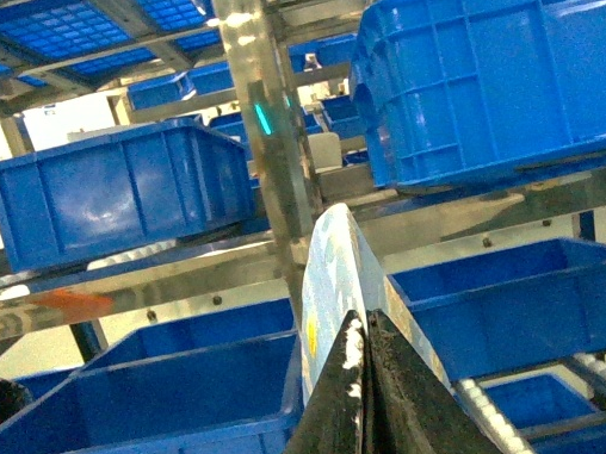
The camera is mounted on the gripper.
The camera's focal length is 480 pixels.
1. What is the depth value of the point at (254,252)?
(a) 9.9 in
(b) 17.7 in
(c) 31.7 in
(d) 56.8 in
b
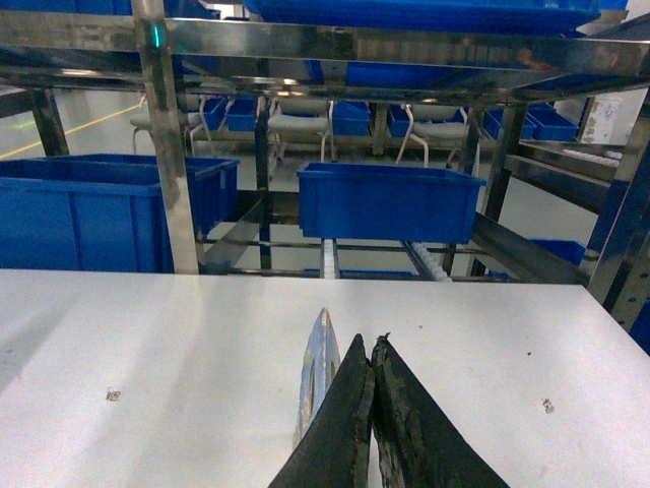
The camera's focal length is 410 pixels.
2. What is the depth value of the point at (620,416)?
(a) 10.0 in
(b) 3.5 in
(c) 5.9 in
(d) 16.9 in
d
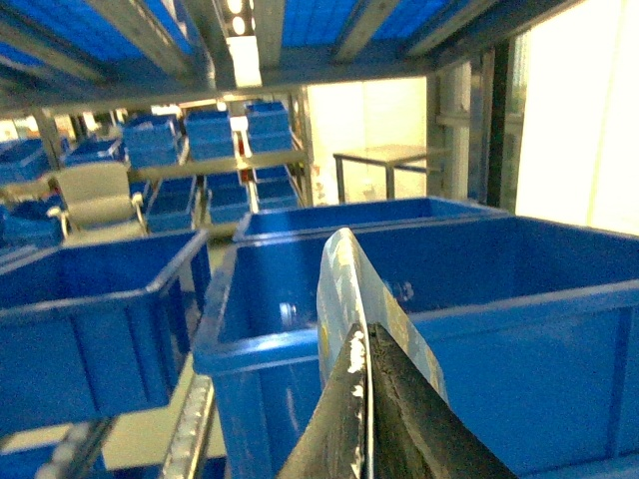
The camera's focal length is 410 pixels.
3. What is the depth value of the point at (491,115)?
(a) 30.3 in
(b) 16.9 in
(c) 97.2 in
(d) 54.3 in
a
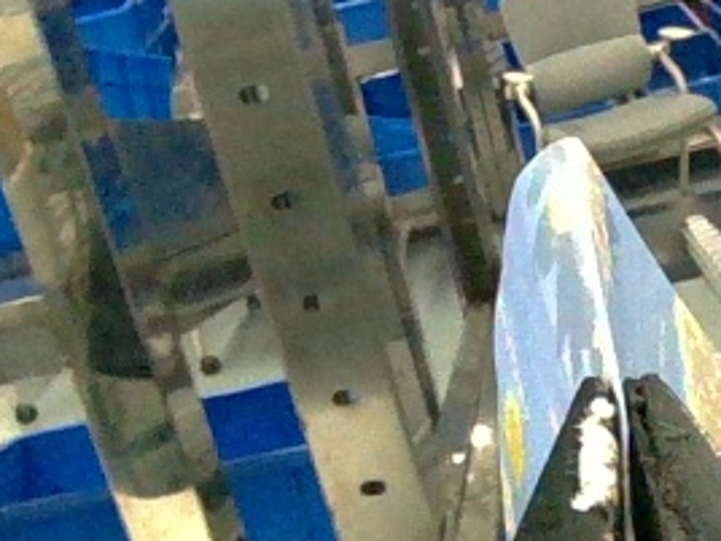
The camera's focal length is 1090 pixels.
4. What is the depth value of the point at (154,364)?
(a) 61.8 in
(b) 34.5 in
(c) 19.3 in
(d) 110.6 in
c
